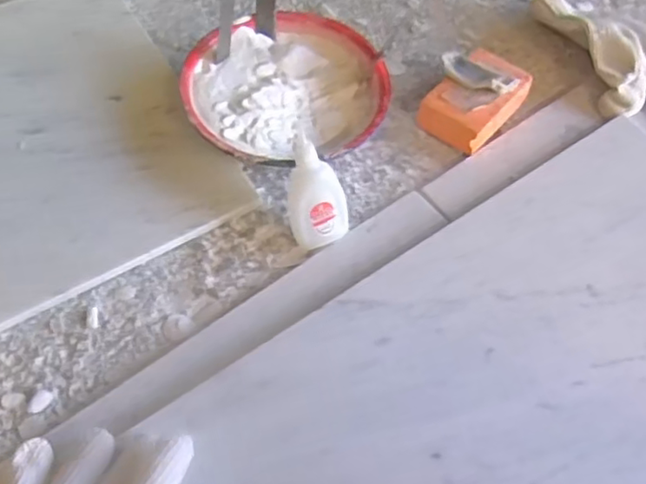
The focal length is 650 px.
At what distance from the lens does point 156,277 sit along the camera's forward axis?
47.5cm

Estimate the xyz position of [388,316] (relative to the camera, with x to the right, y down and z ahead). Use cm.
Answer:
(4.5, 5.1, 45.5)

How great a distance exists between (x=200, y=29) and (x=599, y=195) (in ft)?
1.23

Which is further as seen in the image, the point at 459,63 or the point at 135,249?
the point at 459,63

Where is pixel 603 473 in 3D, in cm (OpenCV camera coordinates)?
(17.3, 14.3, 41.5)

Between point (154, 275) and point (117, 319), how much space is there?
0.04m

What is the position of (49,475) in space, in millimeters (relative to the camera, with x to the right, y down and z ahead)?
(-154, 132, 363)

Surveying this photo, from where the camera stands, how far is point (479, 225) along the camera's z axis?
504 mm

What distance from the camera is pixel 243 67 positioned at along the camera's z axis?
534 millimetres

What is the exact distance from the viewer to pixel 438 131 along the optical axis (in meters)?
0.56

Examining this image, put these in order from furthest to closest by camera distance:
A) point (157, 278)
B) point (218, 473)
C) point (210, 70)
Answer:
point (210, 70), point (157, 278), point (218, 473)

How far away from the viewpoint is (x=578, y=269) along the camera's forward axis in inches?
19.27

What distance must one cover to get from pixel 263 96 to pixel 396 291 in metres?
0.19

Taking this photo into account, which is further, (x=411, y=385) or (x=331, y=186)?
(x=331, y=186)

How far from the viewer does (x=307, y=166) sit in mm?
460

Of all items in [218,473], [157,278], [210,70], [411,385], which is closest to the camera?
[218,473]

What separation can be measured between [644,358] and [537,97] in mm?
261

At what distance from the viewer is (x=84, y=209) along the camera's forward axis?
1.601 ft

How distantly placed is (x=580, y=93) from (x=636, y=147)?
0.07 meters

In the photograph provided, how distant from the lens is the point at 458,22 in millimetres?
642

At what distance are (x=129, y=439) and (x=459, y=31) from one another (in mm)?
476

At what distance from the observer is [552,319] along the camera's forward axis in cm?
47.0
